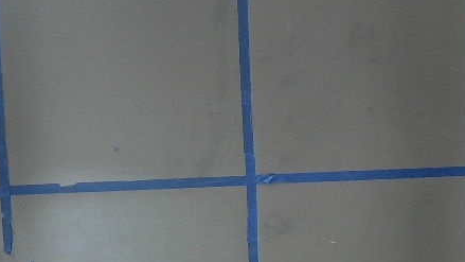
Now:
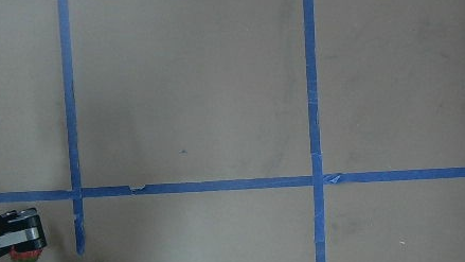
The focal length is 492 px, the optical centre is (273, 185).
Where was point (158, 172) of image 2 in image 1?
[89, 170]
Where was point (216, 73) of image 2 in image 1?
[150, 72]
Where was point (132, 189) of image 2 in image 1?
[63, 187]
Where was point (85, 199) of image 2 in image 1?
[13, 197]
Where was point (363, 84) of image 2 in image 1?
[296, 86]
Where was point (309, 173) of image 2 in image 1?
[243, 173]
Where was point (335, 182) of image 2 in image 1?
[268, 183]
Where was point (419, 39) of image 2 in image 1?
[351, 44]
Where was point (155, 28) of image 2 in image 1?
[87, 24]
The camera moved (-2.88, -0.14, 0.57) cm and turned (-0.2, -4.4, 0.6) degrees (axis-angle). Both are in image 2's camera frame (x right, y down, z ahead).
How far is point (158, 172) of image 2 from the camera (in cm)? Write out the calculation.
In image 1: (89, 170)
Lens distortion: small
Without the rotation = (89, 170) rotated by (0.2, 4.4, -0.6) degrees = (131, 170)
Parallax in x = 131 − 158 = -27 px
Pixels from centre = 131 − 273 = -142 px
Depth = (focal length × move right − pixels from centre × move ahead) ÷ parallax = (492 × (-2.88) − (-142) × 0.57) ÷ (-27) = (-1416.96 − (-80.94)) ÷ (-27) = -1336.02 ÷ (-27) = 49.5 cm
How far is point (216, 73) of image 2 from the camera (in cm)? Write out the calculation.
In image 1: (150, 72)
Lens distortion: small
Without the rotation = (150, 72) rotated by (0.2, 4.4, -0.6) degrees = (188, 73)
Parallax in x = 188 − 216 = -28 px
Pixels from centre = 188 − 273 = -85 px
Depth = (focal length × move right − pixels from centre × move ahead) ÷ parallax = (492 × (-2.88) − (-85) × 0.57) ÷ (-28) = (-1416.96 − (-48.45)) ÷ (-28) = -1368.51 ÷ (-28) = 48.9 cm
